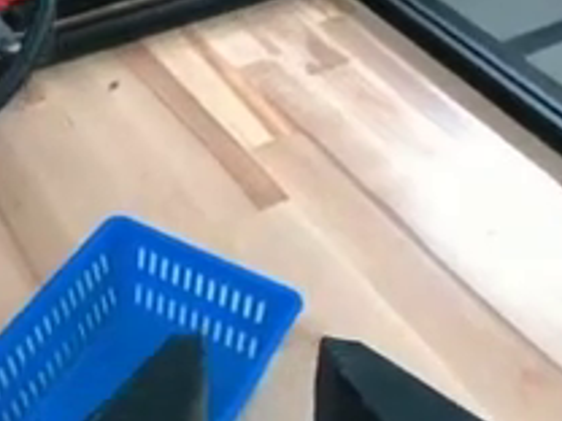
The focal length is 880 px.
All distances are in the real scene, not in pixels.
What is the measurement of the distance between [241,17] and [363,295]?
294 millimetres

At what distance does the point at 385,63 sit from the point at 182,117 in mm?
167

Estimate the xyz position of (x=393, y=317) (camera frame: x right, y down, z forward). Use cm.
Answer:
(6.1, 6.0, 50.2)

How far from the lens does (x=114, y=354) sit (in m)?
0.46

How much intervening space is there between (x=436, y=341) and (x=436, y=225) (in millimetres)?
91

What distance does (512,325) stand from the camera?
19.89 inches

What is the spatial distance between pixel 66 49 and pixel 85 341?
0.27 meters

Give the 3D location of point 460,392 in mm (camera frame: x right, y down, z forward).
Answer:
(92, 95, 470)

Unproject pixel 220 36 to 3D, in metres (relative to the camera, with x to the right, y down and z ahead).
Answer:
(-0.049, -0.135, 0.688)

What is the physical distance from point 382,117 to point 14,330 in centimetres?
32.5

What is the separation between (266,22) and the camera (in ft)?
2.32

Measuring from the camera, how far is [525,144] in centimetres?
62.2

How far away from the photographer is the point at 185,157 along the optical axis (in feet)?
1.91

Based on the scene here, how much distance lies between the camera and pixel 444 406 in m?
0.09

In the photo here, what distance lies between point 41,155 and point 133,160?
61 millimetres

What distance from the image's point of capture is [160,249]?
0.45m

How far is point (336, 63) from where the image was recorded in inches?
26.60

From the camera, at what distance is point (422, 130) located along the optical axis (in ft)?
2.05
